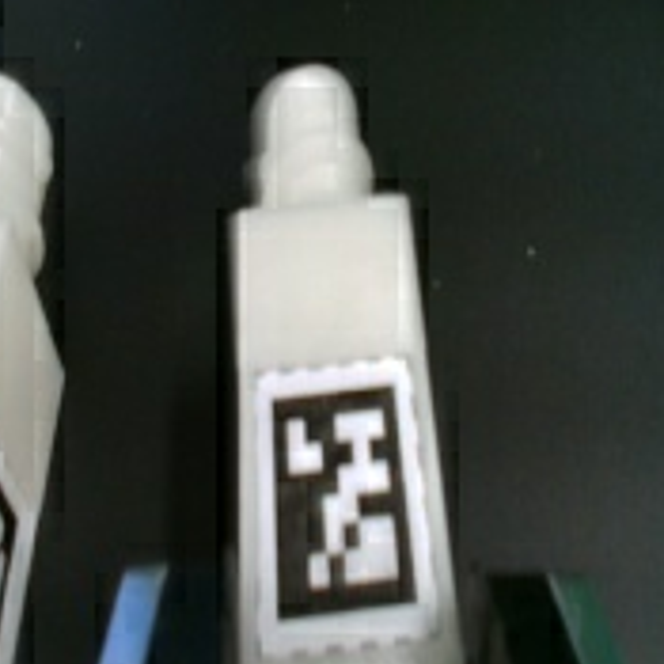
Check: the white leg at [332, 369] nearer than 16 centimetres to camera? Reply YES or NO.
YES
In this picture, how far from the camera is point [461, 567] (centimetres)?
The camera is 11.3 centimetres from point [461, 567].
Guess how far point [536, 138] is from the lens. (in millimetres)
Estimated at 151 millimetres.
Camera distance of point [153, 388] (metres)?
Approximately 0.122 metres.
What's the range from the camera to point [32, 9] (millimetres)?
It's roughly 158 millimetres from the lens.
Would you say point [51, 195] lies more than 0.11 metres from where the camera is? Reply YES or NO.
YES
